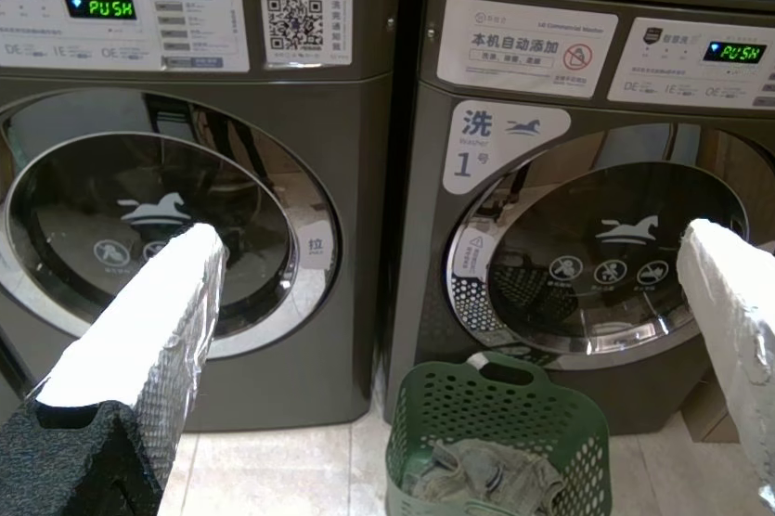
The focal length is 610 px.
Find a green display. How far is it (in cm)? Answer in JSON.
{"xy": [86, 7], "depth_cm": 65.1}
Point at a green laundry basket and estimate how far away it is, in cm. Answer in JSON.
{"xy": [539, 418], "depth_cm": 119.0}
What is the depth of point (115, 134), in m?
0.783
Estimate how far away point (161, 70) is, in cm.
71.1
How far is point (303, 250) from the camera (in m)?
0.955
